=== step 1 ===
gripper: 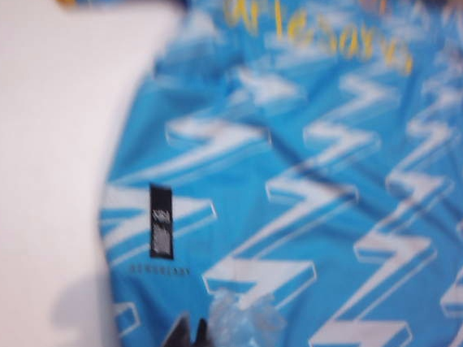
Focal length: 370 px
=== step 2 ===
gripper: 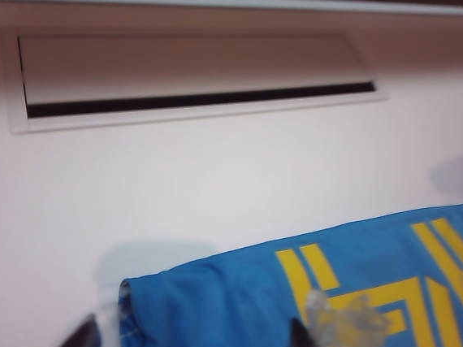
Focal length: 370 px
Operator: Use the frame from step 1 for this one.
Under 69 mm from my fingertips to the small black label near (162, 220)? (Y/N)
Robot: N
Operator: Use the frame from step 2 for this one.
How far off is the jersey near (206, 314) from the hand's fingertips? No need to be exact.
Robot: 159 mm
